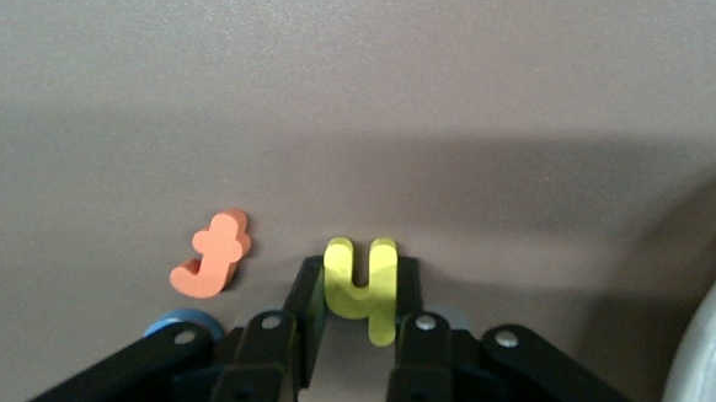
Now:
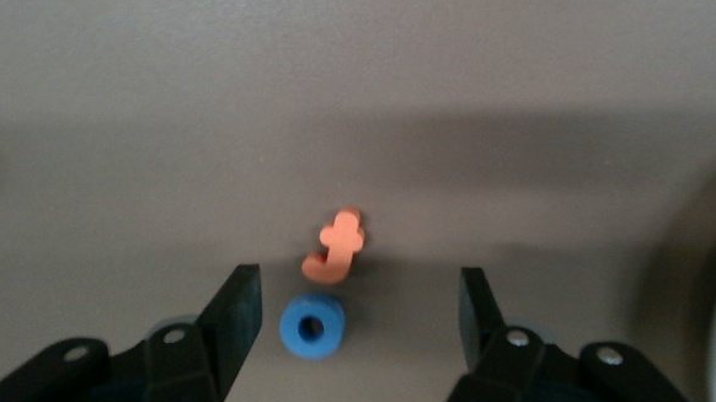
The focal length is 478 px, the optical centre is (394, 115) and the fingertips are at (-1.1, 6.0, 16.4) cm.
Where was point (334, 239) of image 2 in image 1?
[209, 245]
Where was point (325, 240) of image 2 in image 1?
[198, 245]
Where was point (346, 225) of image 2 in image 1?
[224, 230]
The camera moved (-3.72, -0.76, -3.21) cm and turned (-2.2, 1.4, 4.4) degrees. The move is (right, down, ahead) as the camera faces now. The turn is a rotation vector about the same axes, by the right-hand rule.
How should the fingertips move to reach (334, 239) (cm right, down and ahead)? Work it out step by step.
In image 1: (209, 245)
Lens distortion: small
Without the rotation = (209, 245) rotated by (2.2, -1.4, -4.4) degrees = (207, 241)
Disparity in x = 207 - 334 = -127 px
Pixels from centre = 207 - 394 = -187 px
Depth = (focal length * move right - pixels from centre * move ahead) / disparity = (478 * (-3.72) - (-187) * (-3.21)) / (-127) = (-1778.16 - 600.27) / (-127) = -2378.43 / (-127) = 18.7 cm
Right of the camera = (x - centre x) * depth / focal length = (334 - 394) * 18.7 / 478 = -2.3 cm
Down from the camera = (y - centre y) * depth / focal length = (239 - 115) * 18.7 / 478 = 4.9 cm
From the fingertips = (right, down, depth) - fingertips = (-2.3, 4.9, 18.7) - (-1.1, 6.0, 16.4) = (-1.2, -1.1, 2.3) cm
Between the fingers? no
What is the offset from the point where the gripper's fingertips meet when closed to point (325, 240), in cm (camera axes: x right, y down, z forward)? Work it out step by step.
In image 1: (198, 245)
Lens distortion: small
Without the rotation = (198, 245) rotated by (2.2, -1.4, -4.4) degrees = (196, 242)
Disparity in x = 196 - 325 = -129 px
Pixels from centre = 196 - 394 = -198 px
Depth = (focal length * move right - pixels from centre * move ahead) / disparity = (478 * (-3.72) - (-198) * (-3.21)) / (-129) = (-1778.16 - 635.58) / (-129) = -2413.74 / (-129) = 18.7 cm
Right of the camera = (x - centre x) * depth / focal length = (325 - 394) * 18.7 / 478 = -2.7 cm
Down from the camera = (y - centre y) * depth / focal length = (240 - 115) * 18.7 / 478 = 4.9 cm
From the fingertips = (right, down, depth) - fingertips = (-2.7, 4.9, 18.7) - (-1.1, 6.0, 16.4) = (-1.6, -1.1, 2.3) cm
Between the fingers? no
